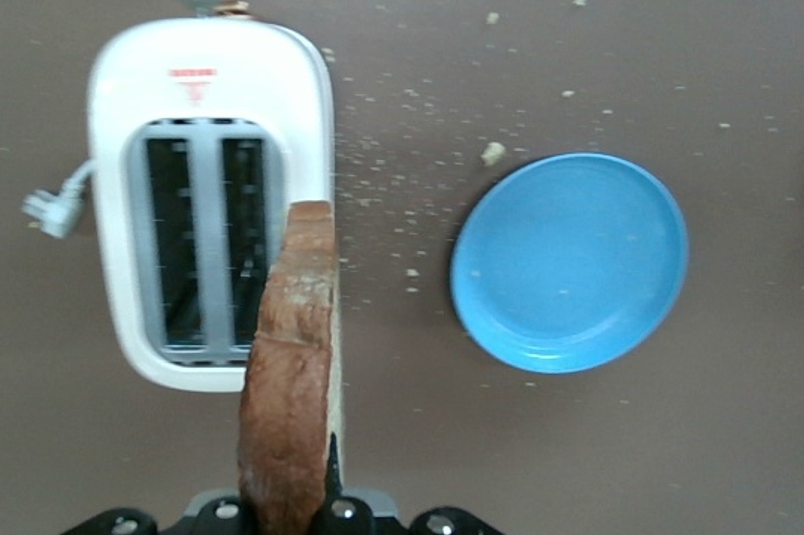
How wide must the gripper open to fit around the blue plate? (in centimeters) Return JSON.
Answer: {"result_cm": 20.2}
camera to the blue plate distance pls
(in centimeters) Return JSON.
Answer: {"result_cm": 50.4}
Tell me the distance between the camera and the white toaster. (in centimeters) Return JSON.
Answer: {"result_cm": 30.3}
